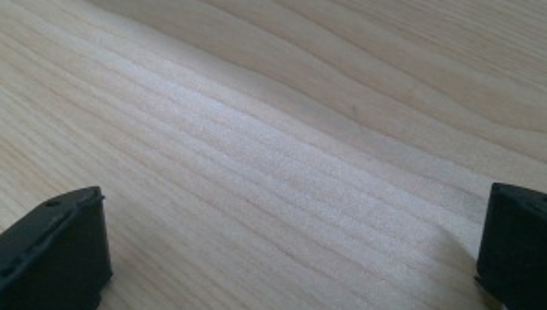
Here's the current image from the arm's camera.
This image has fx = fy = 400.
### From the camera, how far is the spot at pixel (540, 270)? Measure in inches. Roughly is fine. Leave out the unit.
3

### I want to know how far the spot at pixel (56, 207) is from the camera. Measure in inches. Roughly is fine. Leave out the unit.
3

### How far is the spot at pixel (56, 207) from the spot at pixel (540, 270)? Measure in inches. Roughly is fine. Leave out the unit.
3

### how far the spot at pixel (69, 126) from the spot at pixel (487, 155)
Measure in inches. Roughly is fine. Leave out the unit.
5

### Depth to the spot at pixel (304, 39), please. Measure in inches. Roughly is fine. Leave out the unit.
5

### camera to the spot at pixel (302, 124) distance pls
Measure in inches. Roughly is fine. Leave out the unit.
5

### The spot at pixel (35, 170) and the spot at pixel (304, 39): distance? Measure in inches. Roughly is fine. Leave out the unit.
4

